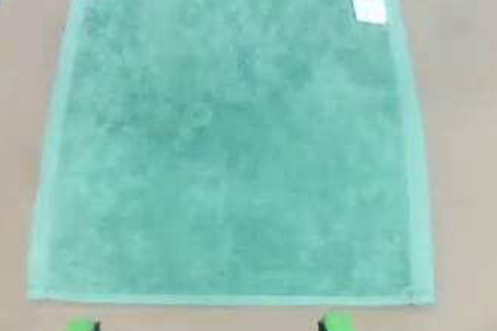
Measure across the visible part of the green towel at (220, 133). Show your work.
Real size ≈ 34.0 cm
Endpoints: (47, 133), (422, 133)
Apparent size = 422 − 47 = 375 px
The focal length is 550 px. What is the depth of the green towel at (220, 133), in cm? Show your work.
Depth = focal length × real size / apparent size = 550 × 34.0 / 375 = 49.9 cm
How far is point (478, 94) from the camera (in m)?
0.464
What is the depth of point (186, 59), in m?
0.503
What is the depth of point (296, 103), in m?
0.477
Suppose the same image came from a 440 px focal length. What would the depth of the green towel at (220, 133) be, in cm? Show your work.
Depth = focal length × real size / apparent size = 440 × 34.0 / 375 = 39.9 cm
